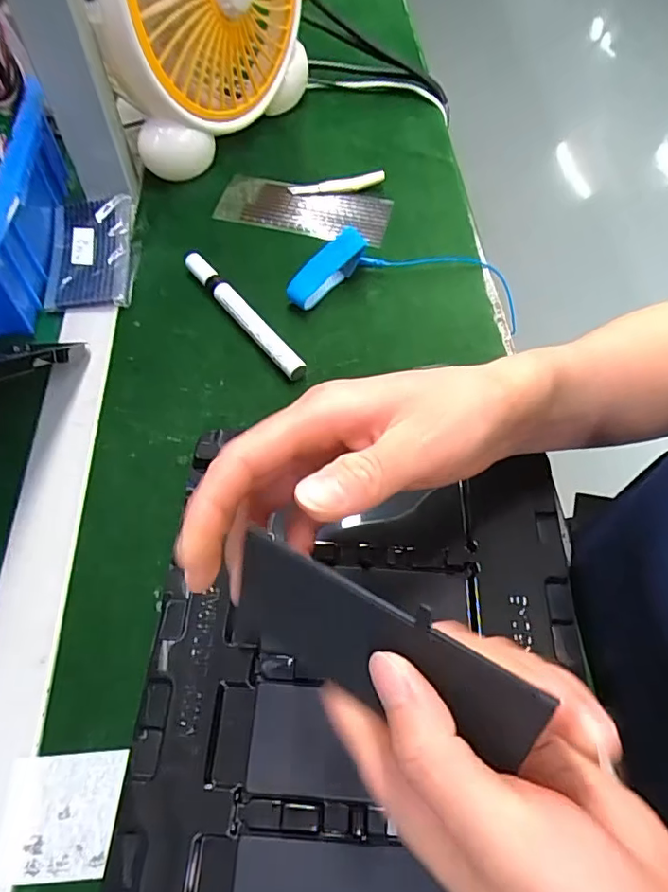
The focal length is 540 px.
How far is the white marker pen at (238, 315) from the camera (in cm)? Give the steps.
Edge pixels: (187, 254), (302, 377)
Actual size parallel to the image plane ≈ 12.7 cm
Apparent size = √((302 - 187)² + (377 - 254)²) = 168 px
Depth = focal length × actual size / apparent size = 540 × 12.7 / 168 = 40.8 cm
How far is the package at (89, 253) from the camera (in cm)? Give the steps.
Edge pixels: (87, 201), (87, 307)
Actual size parallel to the image plane ≈ 8.5 cm
Apparent size = 307 - 201 = 106 px
Depth = focal length × actual size / apparent size = 540 × 8.5 / 106 = 43.3 cm
